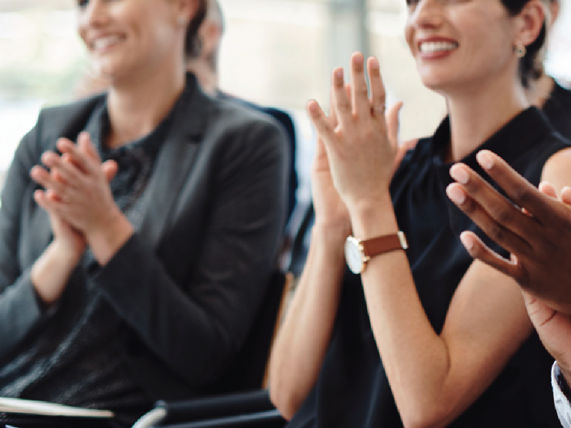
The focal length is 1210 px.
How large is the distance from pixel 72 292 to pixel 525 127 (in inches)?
37.8

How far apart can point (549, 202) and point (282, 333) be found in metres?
0.98

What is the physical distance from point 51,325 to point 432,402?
3.05 ft

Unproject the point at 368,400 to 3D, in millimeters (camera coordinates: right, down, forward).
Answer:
(130, 292, 1911)

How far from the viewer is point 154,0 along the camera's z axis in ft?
8.40

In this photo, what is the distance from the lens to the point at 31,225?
2.57m

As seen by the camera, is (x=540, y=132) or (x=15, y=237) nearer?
(x=540, y=132)

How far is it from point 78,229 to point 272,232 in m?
0.37

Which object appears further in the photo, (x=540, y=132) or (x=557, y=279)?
(x=540, y=132)

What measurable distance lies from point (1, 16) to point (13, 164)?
3.96 metres

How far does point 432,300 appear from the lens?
184 centimetres

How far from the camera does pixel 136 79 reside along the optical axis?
8.34 feet

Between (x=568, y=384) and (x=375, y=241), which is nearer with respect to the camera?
(x=568, y=384)

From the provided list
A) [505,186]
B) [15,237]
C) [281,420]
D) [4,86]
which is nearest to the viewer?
[505,186]

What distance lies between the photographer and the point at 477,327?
1746mm

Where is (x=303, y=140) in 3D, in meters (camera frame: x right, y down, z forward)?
(0.11, -0.45, 7.40)

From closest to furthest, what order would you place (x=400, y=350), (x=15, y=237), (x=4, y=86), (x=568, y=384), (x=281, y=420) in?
(x=568, y=384)
(x=400, y=350)
(x=281, y=420)
(x=15, y=237)
(x=4, y=86)

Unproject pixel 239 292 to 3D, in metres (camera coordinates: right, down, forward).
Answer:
(-0.09, 0.15, 2.34)

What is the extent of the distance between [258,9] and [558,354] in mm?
5918

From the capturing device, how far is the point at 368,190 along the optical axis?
5.99 feet

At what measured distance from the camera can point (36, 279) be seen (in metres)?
2.37

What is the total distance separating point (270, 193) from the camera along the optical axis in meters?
2.43

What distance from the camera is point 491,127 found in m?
1.97
